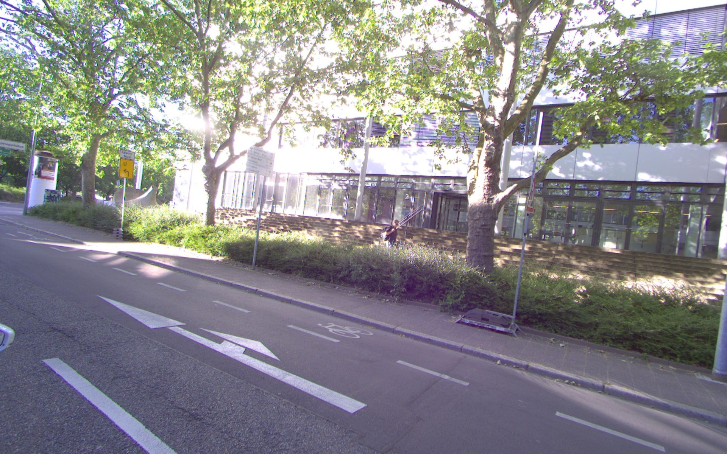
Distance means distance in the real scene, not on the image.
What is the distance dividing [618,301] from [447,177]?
1552cm

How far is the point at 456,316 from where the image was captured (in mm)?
8034

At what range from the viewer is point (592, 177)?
18.1m

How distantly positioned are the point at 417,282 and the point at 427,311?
856mm

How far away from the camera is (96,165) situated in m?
20.6

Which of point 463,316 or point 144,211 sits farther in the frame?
point 144,211

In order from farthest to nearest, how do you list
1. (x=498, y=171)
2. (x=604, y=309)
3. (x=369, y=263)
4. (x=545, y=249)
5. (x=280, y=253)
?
(x=545, y=249) → (x=280, y=253) → (x=369, y=263) → (x=498, y=171) → (x=604, y=309)

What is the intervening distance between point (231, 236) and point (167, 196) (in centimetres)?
4673

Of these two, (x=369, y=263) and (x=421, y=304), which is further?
(x=369, y=263)

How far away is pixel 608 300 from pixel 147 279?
32.0ft

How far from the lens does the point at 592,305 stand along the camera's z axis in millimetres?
7978

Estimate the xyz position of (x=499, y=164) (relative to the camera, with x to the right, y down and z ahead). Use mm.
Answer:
(3123, -1639, 8682)

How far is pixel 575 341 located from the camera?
22.8 ft

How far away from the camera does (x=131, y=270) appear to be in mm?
9277

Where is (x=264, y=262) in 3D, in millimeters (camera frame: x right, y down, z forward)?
(-3097, 747, 11497)

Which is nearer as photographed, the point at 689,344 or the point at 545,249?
the point at 689,344

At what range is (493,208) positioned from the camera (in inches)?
337

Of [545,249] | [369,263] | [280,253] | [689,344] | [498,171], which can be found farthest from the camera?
[545,249]

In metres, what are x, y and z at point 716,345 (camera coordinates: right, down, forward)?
(5.90, 1.76, 6.27)

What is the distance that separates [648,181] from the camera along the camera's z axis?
16908mm

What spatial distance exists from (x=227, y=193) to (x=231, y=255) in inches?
898

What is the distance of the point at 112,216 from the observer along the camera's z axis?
16.4 m

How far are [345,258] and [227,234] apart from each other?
5653 mm
